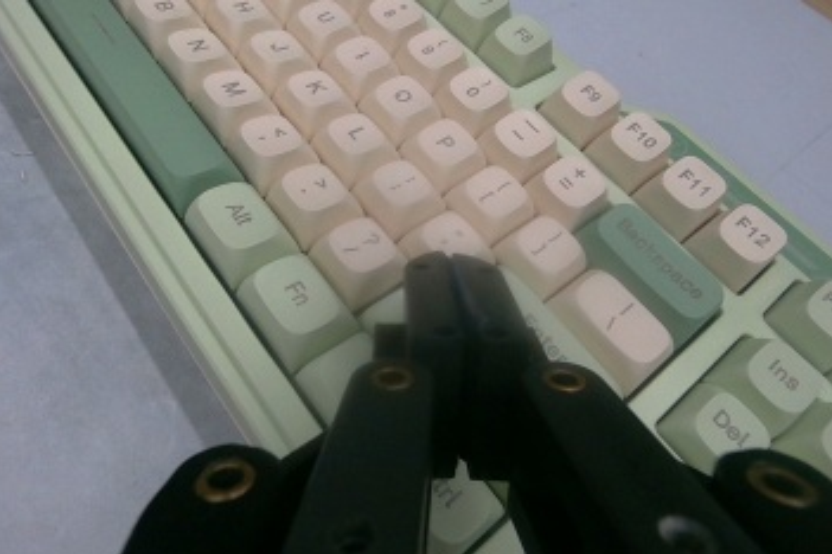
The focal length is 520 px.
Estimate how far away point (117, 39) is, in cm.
13.5
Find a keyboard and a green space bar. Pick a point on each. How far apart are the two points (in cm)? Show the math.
Keyboard: at (309, 140), depth ≈ 13.5 cm
Green space bar: at (183, 159), depth ≈ 11.9 cm
Offset in the image plane ≈ 2.8 cm
Depth offset = 13.5 - 11.9 = 1.6 cm
Distance = √(offset in the image plane² + depth offset²) = √(2.8² + 1.6²) = 3.2 cm
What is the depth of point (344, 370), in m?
0.100
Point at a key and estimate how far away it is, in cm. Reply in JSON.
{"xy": [826, 318], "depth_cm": 12.1}
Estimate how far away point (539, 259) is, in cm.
12.1
